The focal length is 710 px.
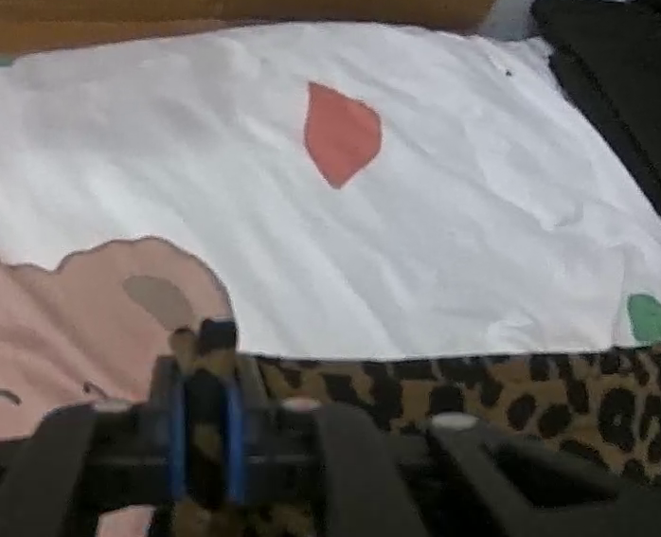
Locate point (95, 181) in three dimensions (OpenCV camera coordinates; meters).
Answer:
(-0.115, -0.042, 0.330)

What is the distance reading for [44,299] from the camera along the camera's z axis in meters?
0.280

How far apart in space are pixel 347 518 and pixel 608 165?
1.561 feet

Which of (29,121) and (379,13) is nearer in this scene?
(29,121)

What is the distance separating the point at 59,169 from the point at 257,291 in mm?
115

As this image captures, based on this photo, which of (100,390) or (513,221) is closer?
(100,390)

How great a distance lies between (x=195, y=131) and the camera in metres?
0.376

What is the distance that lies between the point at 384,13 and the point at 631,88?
0.219 m

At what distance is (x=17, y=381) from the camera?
254mm

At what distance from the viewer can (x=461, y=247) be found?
399 millimetres

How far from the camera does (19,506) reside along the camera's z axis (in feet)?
0.231

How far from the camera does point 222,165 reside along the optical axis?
0.370 m

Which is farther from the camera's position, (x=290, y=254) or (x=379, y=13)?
(x=379, y=13)

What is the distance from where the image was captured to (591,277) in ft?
1.391

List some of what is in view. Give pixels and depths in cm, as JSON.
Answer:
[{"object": "bed", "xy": [111, 148], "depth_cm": 34.7}]

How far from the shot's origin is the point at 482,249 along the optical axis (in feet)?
1.327

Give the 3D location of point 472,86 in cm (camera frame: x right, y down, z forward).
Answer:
(10.3, -12.5, 47.8)

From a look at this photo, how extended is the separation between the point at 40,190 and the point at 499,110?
1.034 ft
